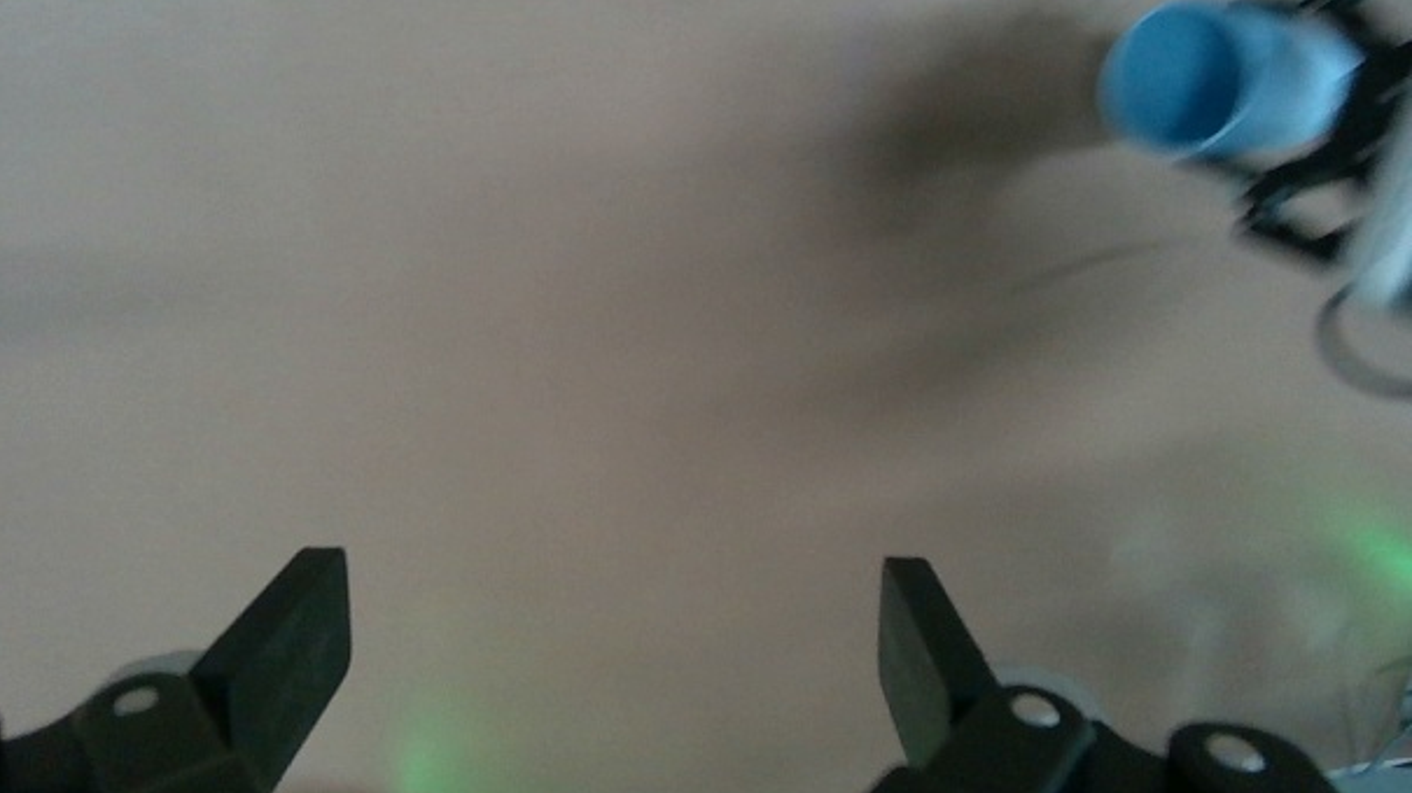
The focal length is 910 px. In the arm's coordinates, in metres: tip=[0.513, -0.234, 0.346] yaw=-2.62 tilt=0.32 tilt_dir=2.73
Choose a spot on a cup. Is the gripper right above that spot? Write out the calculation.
Cup: at (1219, 80)
Spot straight below the gripper: (527, 169)
Gap right in the image ≈ 0.323 m
Gap up in the image ≈ 0.047 m
Image right, in the arm's axes = (cos(yaw), sin(yaw)) = (cos(-2.62), sin(-2.62)) = (-0.867, -0.498)
Image up, in the arm's axes = (-sin(yaw), cos(yaw)) = (0.498, -0.867)
Move = gap right × image right + gap up × image up = 0.323 × (-0.867, -0.498) + 0.047 × (0.498, -0.867) = (-0.257, -0.202) m
Target = tip + move = (0.513, -0.234) + (-0.257, -0.202) = (0.256, -0.436) m
Distance to move = √((-0.257)² + (-0.202)²) = 0.327 m
Lined up (within 0.02 m)? 0.327 ≥ 0.02, so no
